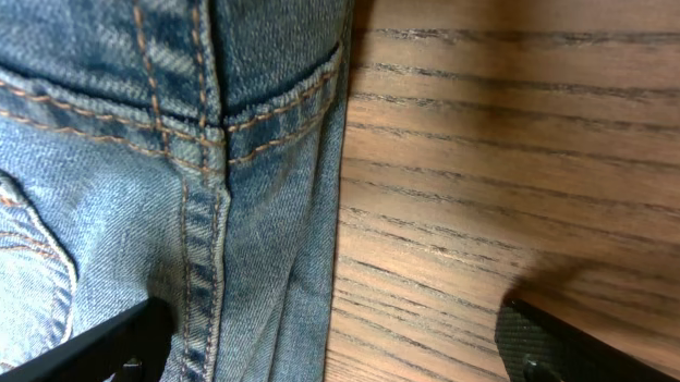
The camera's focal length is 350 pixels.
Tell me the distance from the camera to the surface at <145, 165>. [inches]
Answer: 3.2 inches
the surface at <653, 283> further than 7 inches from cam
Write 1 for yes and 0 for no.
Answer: 0
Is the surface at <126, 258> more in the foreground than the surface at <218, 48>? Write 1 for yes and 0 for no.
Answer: 0
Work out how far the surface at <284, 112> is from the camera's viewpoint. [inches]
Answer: 2.9 inches
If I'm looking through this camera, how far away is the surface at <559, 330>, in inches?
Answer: 2.9 inches
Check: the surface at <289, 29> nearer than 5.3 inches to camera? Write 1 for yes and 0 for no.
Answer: 1
